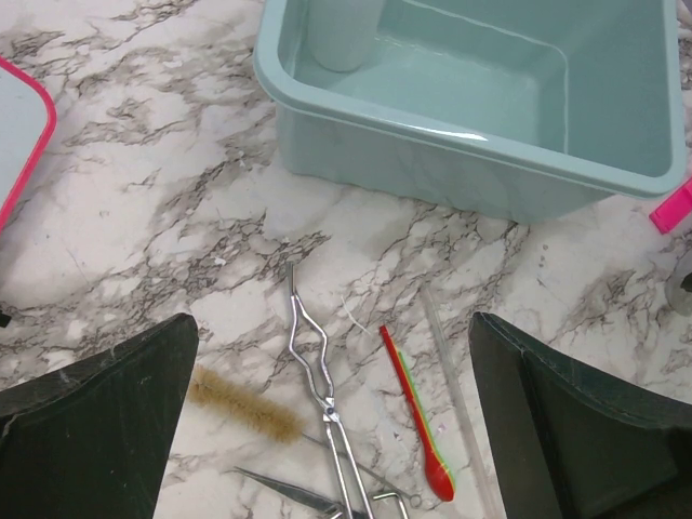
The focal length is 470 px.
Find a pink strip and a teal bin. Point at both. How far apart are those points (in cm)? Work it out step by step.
Pink strip: at (17, 72), depth: about 31.3 cm
Teal bin: at (501, 116), depth: about 46.5 cm
Gap across the image: about 37.3 cm
Depth gap = 46.5 - 31.3 = 15.2 cm
Total distance = sqrt(gap across the image^2 + depth gap^2) = sqrt(37.3^2 + 15.2^2) = 40.3 cm
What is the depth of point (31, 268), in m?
0.34
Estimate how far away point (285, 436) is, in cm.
35.0
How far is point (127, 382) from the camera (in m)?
0.10
